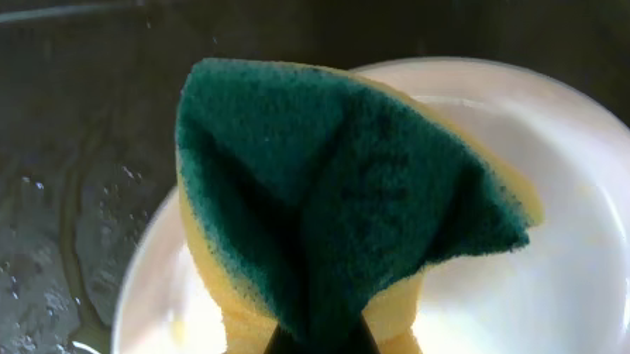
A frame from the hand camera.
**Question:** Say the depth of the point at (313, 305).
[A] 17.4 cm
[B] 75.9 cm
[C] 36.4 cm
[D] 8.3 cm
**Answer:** [D]

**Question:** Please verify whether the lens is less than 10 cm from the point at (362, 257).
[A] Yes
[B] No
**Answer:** [A]

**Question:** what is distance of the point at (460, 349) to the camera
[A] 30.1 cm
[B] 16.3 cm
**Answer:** [B]

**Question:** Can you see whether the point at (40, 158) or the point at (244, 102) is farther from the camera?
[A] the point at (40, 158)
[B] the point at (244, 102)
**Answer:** [A]

